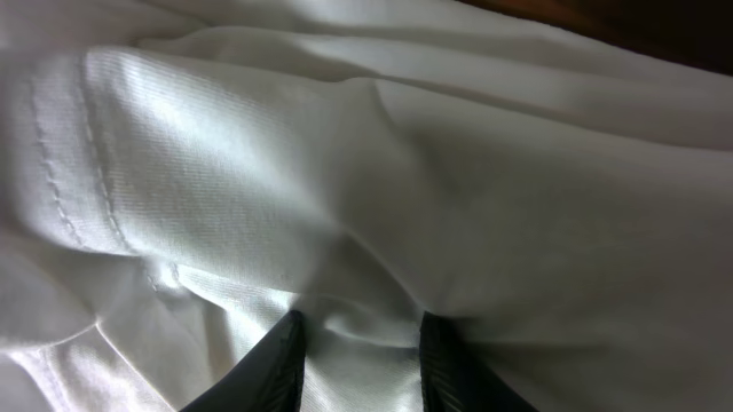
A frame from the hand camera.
Question: Need depth of the spot at column 89, row 88 from the camera.
1) 20.2 centimetres 2) 40.5 centimetres 3) 10.0 centimetres 4) 81.5 centimetres
Answer: 3)

Question: quick q: the spot at column 487, row 362 under 20 centimetres from the cam?
1) No 2) Yes
Answer: 2)

Question: How far is the spot at column 129, row 342 from where the picture was taken?
1) 5.4 centimetres 2) 11.6 centimetres 3) 2.5 centimetres 4) 1.2 centimetres
Answer: 2)

Question: Depth to the spot at column 432, row 304, please.
1) 8.9 centimetres 2) 41.8 centimetres 3) 25.0 centimetres 4) 14.9 centimetres
Answer: 1)

